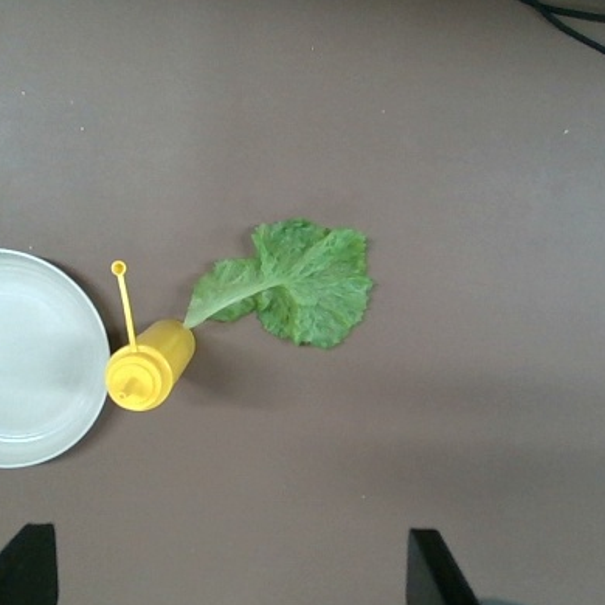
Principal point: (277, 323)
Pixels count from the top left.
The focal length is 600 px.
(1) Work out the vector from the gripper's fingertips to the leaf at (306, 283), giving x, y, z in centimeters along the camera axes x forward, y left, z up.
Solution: (36.9, -3.7, 9.6)
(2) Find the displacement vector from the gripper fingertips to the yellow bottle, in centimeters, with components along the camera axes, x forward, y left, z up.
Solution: (24.3, 7.9, 2.8)
